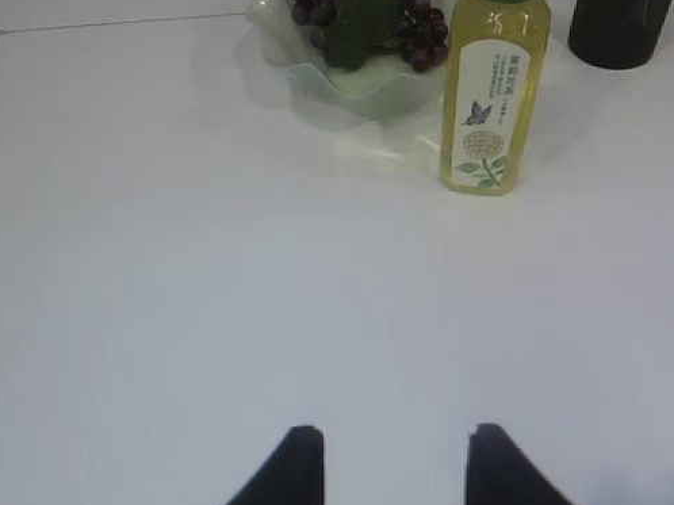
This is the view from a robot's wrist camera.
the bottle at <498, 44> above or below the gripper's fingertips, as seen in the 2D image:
Above
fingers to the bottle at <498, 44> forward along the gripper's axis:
33.7 cm
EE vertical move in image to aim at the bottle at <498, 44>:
Up
